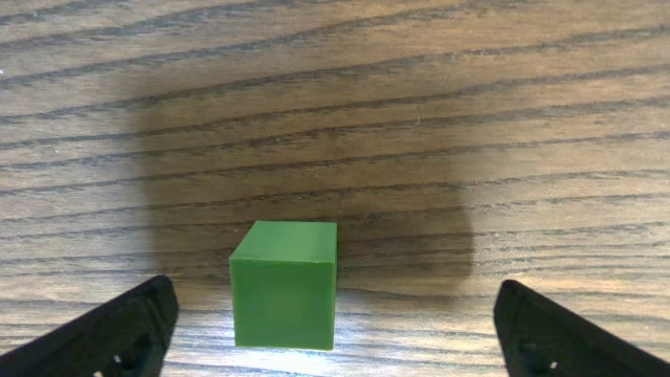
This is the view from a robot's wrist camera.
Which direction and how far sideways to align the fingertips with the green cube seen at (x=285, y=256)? Something like 1.3 centimeters to the left.
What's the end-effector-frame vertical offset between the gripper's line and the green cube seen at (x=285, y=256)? Target offset 1.8 centimeters up.
